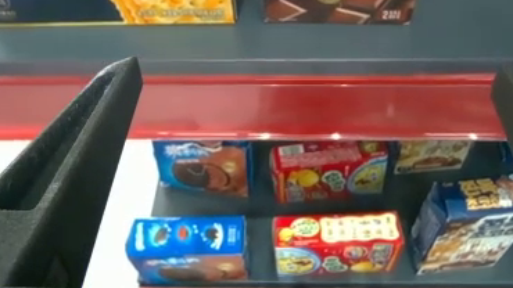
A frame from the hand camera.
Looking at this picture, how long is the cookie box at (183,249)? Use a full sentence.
The estimate for the length of the cookie box at (183,249) is 13.9 cm.

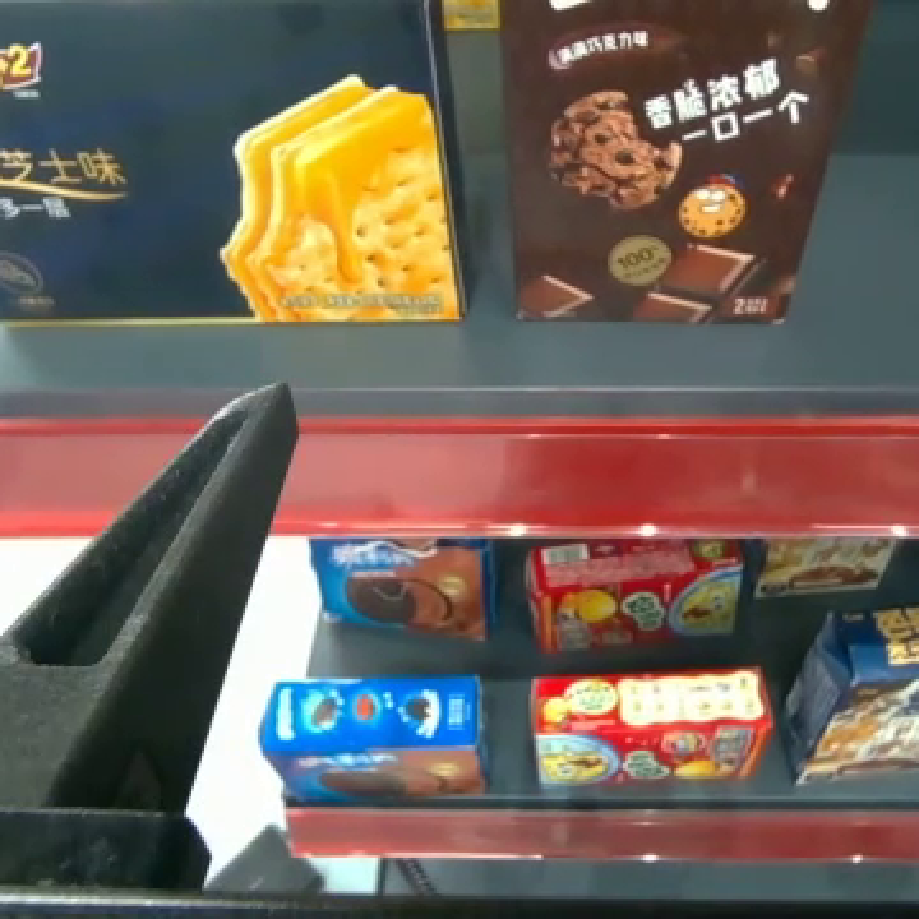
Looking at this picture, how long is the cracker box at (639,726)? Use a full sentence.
The estimate for the length of the cracker box at (639,726) is 15.2 cm.

